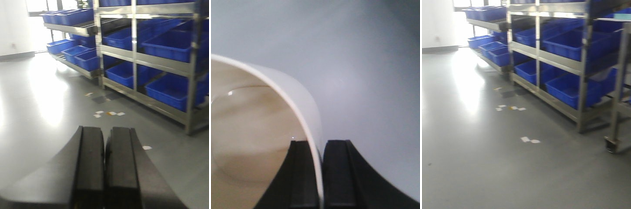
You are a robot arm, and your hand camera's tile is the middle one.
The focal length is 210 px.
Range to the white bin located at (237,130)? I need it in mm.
about 189 mm
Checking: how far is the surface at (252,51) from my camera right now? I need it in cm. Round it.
about 117 cm
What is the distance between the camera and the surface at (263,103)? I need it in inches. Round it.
about 7 in
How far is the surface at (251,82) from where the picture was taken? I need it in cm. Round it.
about 17 cm
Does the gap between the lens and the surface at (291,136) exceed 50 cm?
no
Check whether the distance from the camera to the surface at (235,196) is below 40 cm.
yes
